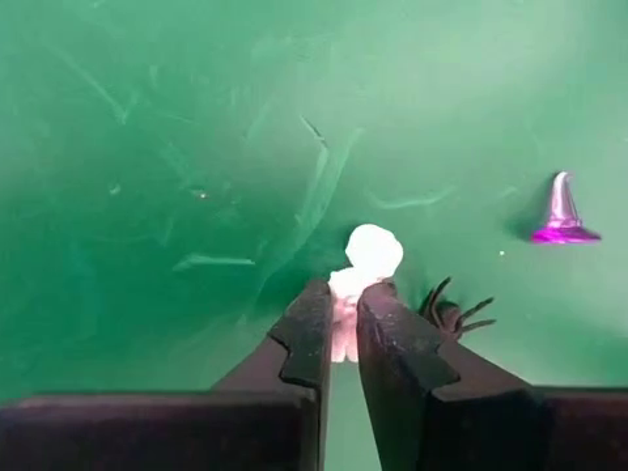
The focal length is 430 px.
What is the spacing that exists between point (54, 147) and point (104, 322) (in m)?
0.039

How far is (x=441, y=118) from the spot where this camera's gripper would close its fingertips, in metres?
0.053

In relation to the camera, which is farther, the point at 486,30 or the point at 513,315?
the point at 513,315

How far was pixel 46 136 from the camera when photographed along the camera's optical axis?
0.271 ft

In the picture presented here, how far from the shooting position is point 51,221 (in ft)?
0.285

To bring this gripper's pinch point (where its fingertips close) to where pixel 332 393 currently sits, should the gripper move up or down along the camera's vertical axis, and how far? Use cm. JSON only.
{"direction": "down", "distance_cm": 2.6}

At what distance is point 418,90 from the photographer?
0.107m

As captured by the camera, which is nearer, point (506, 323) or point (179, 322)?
point (179, 322)

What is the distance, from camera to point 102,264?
92 millimetres

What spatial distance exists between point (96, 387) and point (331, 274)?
6.1cm

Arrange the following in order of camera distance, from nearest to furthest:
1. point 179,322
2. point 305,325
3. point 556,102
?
point 305,325
point 179,322
point 556,102

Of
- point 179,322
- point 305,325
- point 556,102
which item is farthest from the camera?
point 556,102

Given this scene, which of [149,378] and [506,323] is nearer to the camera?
[149,378]

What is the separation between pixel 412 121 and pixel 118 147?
0.227 ft

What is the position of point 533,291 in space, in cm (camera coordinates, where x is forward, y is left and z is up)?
(13.7, -7.0, -1.8)

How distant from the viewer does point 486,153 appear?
4.64 inches

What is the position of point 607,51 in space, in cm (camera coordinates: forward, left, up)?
(12.4, -8.6, 5.4)

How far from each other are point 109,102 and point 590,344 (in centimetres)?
16.9

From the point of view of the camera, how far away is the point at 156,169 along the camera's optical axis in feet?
0.299

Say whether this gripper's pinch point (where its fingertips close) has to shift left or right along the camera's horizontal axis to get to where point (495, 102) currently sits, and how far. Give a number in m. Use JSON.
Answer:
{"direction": "right", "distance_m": 0.038}

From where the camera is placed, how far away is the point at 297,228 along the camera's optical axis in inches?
4.13

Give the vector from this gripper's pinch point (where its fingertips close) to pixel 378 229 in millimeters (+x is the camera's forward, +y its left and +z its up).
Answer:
(0, -6, 19)

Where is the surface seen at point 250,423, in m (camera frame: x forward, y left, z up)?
(0.035, 0.005, -0.015)

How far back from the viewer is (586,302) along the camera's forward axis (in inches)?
5.78

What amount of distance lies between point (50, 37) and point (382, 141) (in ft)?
0.241

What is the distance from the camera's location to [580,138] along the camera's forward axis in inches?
5.05

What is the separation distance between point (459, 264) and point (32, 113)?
0.361ft
